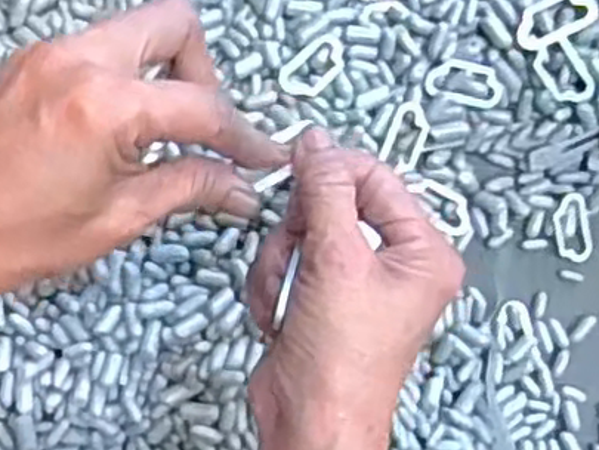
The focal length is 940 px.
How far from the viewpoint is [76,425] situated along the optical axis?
46.3 cm

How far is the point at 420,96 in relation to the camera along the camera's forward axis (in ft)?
1.57

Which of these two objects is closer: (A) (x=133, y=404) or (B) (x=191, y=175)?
(B) (x=191, y=175)

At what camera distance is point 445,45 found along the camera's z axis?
475 mm

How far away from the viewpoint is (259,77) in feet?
1.53

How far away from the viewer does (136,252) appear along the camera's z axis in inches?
17.87

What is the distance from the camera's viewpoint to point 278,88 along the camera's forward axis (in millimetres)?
466

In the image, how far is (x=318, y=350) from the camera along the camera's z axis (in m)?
0.31

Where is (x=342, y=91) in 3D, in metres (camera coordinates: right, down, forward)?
(0.021, -0.066, 0.471)

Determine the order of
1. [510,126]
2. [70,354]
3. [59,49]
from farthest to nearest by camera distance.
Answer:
[510,126] > [70,354] > [59,49]

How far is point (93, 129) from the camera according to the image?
0.894 ft

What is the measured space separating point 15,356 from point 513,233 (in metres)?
0.27

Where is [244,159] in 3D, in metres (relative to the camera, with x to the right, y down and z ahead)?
(-0.019, -0.022, 0.320)

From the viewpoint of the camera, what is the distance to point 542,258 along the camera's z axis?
0.52m

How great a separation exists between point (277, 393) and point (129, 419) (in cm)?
17.3

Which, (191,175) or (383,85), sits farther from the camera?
(383,85)

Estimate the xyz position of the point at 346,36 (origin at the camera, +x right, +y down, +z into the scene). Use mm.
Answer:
(23, -94, 478)

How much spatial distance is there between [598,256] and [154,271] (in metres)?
0.24

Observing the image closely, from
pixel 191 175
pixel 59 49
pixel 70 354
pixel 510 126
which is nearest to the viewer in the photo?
pixel 59 49

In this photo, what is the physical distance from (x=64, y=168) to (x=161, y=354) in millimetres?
199

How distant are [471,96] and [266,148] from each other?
0.619ft

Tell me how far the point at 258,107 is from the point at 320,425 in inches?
7.94
